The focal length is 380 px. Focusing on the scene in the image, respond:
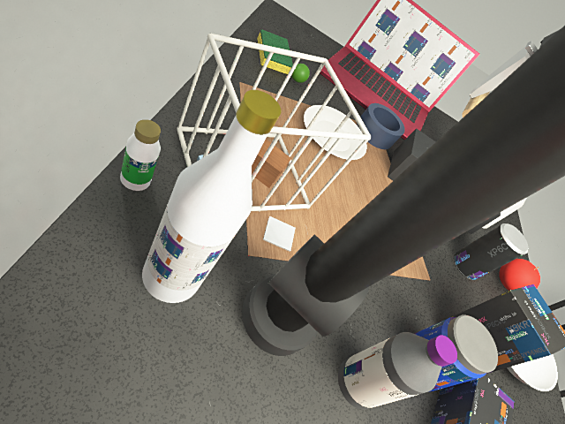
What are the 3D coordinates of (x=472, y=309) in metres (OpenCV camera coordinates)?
(0.301, 0.154, 0.598)

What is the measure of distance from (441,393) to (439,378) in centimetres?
7.1

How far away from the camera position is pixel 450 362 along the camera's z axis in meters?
0.404

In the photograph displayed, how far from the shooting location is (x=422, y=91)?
3.600 ft

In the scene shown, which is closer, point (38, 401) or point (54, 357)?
point (38, 401)

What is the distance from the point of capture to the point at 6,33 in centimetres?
175.6

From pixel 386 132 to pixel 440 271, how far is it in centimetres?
32.8

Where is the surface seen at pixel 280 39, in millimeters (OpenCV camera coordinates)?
(-5, -423, 926)

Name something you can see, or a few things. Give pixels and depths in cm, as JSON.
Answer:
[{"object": "bottle", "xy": [208, 205], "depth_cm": 33.0}, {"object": "sponge", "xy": [276, 60], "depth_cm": 86.5}, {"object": "ball", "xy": [300, 73], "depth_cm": 86.9}]

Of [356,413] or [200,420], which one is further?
[356,413]

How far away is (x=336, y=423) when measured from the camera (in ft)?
1.590

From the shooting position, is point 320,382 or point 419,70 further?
point 419,70

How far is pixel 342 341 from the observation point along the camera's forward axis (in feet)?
1.827

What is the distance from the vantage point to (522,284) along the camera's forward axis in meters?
0.765

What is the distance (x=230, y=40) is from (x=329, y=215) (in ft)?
1.106

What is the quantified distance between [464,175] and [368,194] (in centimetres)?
56.3

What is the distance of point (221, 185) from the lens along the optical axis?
322mm

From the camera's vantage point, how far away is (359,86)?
1.007 m
